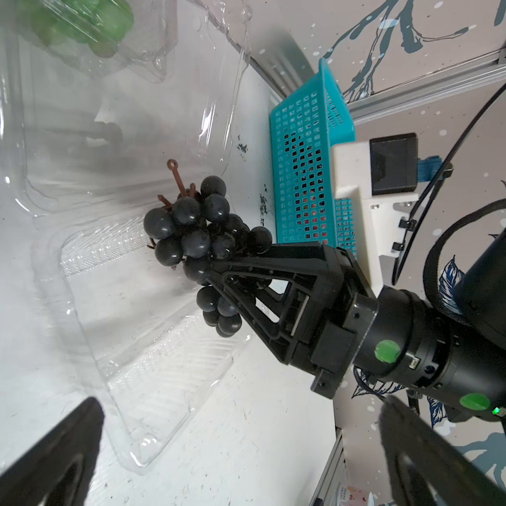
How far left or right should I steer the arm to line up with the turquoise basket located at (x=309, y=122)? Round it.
I'd say 0.11 m to the right.

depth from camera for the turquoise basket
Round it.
Its depth is about 0.43 m.

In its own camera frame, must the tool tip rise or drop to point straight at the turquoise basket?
I'd say up.

